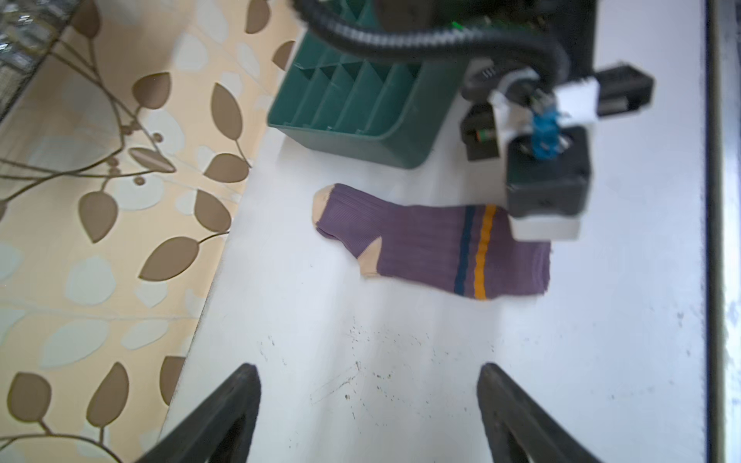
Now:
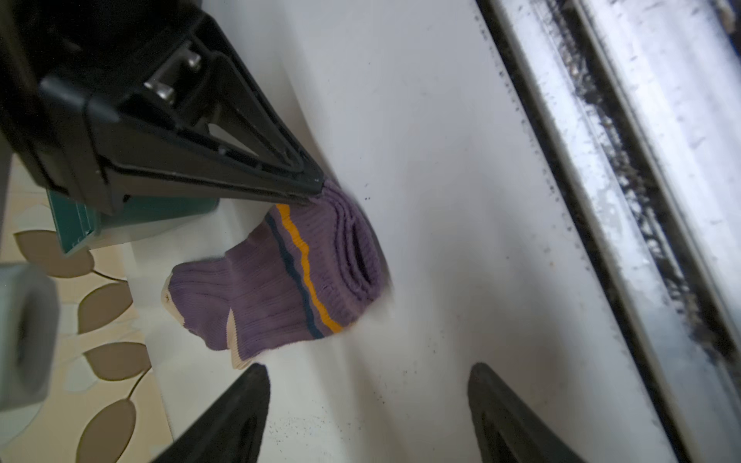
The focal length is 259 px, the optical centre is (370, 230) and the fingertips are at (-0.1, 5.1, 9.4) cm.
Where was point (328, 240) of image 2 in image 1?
[532, 249]
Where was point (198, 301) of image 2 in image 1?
[346, 215]
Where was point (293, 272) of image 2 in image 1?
[464, 245]
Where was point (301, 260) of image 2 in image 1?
[479, 243]
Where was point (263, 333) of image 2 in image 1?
[407, 266]
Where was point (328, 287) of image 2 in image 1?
[499, 270]
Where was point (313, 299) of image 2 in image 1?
[476, 269]
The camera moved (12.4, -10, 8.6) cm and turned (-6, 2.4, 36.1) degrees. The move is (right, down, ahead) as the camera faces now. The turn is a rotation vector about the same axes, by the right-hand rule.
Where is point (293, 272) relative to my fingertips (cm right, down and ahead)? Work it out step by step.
Same point in image 1: (464, 245)
Lens distortion: small
Corrected for the turn = (464, 245) rotated by (6, -2.4, -36.1) degrees = (436, 165)
Disparity in x = 436 - 293 = 143 px
Pixels from centre = 436 - 370 = 66 px
Depth = (focal length × move right - pixels from centre × move ahead) / disparity = (259 × 12.4 - 66 × 8.6) / 143 = (3211.6 - 567.6) / 143 = 2644 / 143 = 18.5 cm
Right of the camera ≈ -5.5 cm
Down from the camera ≈ 2.8 cm
Offset = (right, down, depth) - fingertips = (-5.5, 2.8, 18.5) - (-0.1, 5.1, 9.4) = (-5.4, -2.3, 9.1) cm
Is that point where the fingertips would close? no
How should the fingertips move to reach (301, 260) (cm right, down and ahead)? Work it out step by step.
Same point in image 1: (479, 243)
Lens distortion: small
Corrected for the turn = (479, 243) rotated by (6, -2.4, -36.1) degrees = (447, 154)
Disparity in x = 447 - 301 = 146 px
Pixels from centre = 447 - 370 = 77 px
Depth = (focal length × move right - pixels from centre × move ahead) / disparity = (259 × 12.4 - 77 × 8.6) / 146 = (3211.6 - 662.2) / 146 = 2549.4 / 146 = 17.5 cm
Right of the camera = (x - centre x) × depth / focal length = (301 - 370) × 17.5 / 259 = -4.7 cm
Down from the camera = (y - centre y) × depth / focal length = (260 - 230) × 17.5 / 259 = 2.0 cm
Offset = (right, down, depth) - fingertips = (-4.7, 2.0, 17.5) - (-0.1, 5.1, 9.4) = (-4.6, -3.1, 8.1) cm
Is that point where the fingertips would close? no
